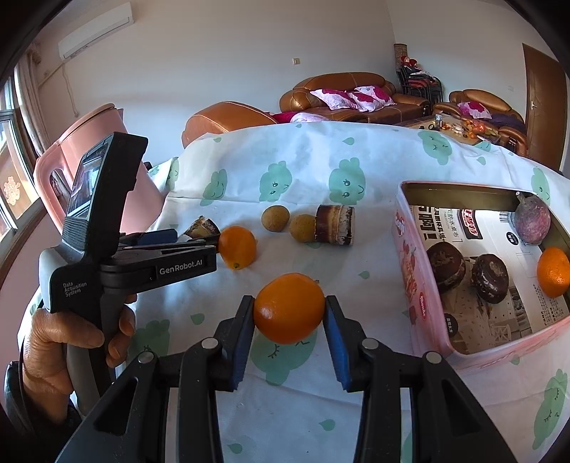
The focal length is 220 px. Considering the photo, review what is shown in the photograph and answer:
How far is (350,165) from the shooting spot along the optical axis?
236 mm

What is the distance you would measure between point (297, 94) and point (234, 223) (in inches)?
95.59

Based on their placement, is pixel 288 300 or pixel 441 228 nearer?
pixel 288 300

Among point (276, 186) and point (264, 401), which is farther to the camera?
point (276, 186)

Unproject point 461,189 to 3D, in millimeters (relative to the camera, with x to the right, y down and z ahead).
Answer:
(164, -53, 152)

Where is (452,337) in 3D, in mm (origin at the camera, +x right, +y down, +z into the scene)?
(110, 62, 105)

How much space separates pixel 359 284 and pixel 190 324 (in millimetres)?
138

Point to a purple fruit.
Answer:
(531, 220)

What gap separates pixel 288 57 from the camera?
189.8 centimetres

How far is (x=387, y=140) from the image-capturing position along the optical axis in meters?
0.218

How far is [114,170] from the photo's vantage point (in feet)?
0.303

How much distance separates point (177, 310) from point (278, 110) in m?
2.667

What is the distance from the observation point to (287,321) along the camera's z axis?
10.1 centimetres

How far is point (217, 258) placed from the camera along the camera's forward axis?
0.209 metres

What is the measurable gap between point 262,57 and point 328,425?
9.153 ft

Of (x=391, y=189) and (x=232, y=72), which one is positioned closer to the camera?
(x=391, y=189)

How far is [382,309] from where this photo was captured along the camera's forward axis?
0.456 ft

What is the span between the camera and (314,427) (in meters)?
0.092

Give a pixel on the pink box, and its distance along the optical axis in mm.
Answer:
(405, 249), 143 mm
